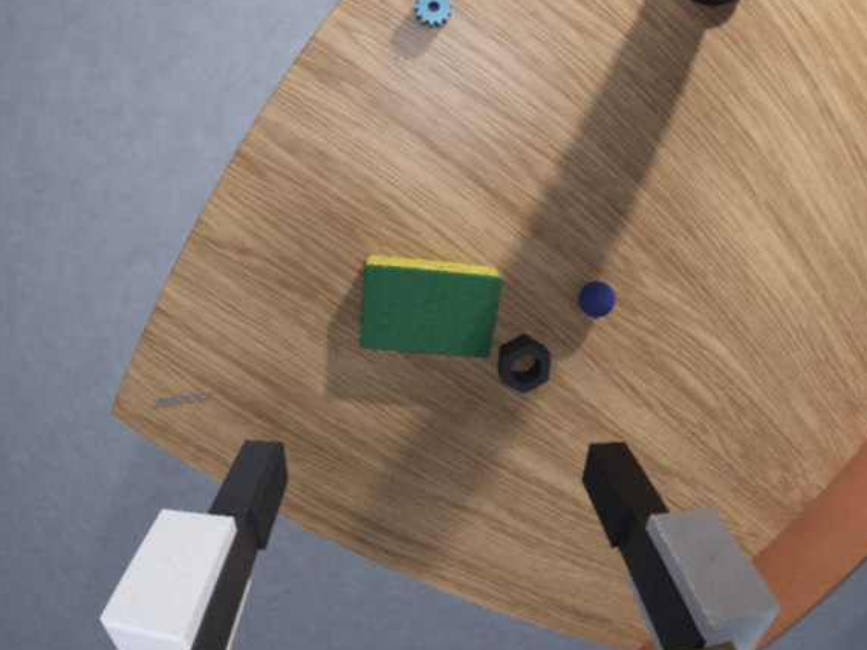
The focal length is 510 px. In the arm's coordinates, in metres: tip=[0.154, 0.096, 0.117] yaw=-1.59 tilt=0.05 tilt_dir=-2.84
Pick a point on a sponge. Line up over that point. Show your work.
Sponge: at (428, 306)
Spot straight below the gripper: (421, 290)
Offset right in the image ≈ 0.005 m
Offset up in the image ≈ -0.012 m
Image right, in the arm's axes = (cos(yaw), sin(yaw)) = (cos(-1.59), sin(-1.59)) = (-0.019, -1.000)
Image up, in the arm's axes = (-sin(yaw), cos(yaw)) = (1.000, -0.019)
Move = offset right * image right + offset up * image up = 0.005 * (-0.019, -1.000) + (-0.012) * (1.000, -0.019) = (-0.012, -0.005) m
New position = tip + move = (0.154, 0.096) + (-0.012, -0.005) = (0.142, 0.091) m
Length of the move = sqrt((-0.012)^2 + (-0.005)^2) = 0.013 m
Lined up before moving (within 0.02 m)? 0.013 < 0.02, so yes
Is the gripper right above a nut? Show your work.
Nut: at (528, 375)
Spot straight below the gripper: (421, 290)
Offset right in the image ≈ 0.089 m
Offset up in the image ≈ -0.078 m
Image right, in the arm's axes = (cos(yaw), sin(yaw)) = (cos(-1.59), sin(-1.59)) = (-0.019, -1.000)
Image up, in the arm's axes = (-sin(yaw), cos(yaw)) = (1.000, -0.019)
Move = offset right * image right + offset up * image up = 0.089 * (-0.019, -1.000) + (-0.078) * (1.000, -0.019) = (-0.080, -0.088) m
New position = tip + move = (0.154, 0.096) + (-0.080, -0.088) = (0.074, 0.008) m
Length of the move = sqrt((-0.080)^2 + (-0.088)^2) = 0.119 m
Lined up (within 0.02 m)? 0.119 >= 0.02, so no
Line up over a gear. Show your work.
Gear: at (436, 3)
Spot straight below the gripper: (421, 290)
Offset right in the image ≈ 0.005 m
Offset up in the image ≈ 0.200 m
Image right, in the arm's axes = (cos(yaw), sin(yaw)) = (cos(-1.59), sin(-1.59)) = (-0.019, -1.000)
Image up, in the arm's axes = (-sin(yaw), cos(yaw)) = (1.000, -0.019)
Move = offset right * image right + offset up * image up = 0.005 * (-0.019, -1.000) + 0.200 * (1.000, -0.019) = (0.200, -0.009) m
New position = tip + move = (0.154, 0.096) + (0.200, -0.009) = (0.354, 0.087) m
Length of the move = sqrt(0.200^2 + (-0.009)^2) = 0.200 m
Lined up before moving (within 0.02 m)? 0.200 >= 0.02, so no
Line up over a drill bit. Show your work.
Drill bit: at (182, 398)
Spot straight below the gripper: (421, 290)
Offset right in the image ≈ -0.209 m
Offset up in the image ≈ -0.108 m
Image right, in the arm's axes = (cos(yaw), sin(yaw)) = (cos(-1.59), sin(-1.59)) = (-0.019, -1.000)
Image up, in the arm's axes = (-sin(yaw), cos(yaw)) = (1.000, -0.019)
Move = offset right * image right + offset up * image up = -0.209 * (-0.019, -1.000) + (-0.108) * (1.000, -0.019) = (-0.104, 0.211) m
New position = tip + move = (0.154, 0.096) + (-0.104, 0.211) = (0.050, 0.307) m
Length of the move = sqrt((-0.104)^2 + 0.211^2) = 0.235 m
Lined up before moving (within 0.02 m)? 0.235 >= 0.02, so no
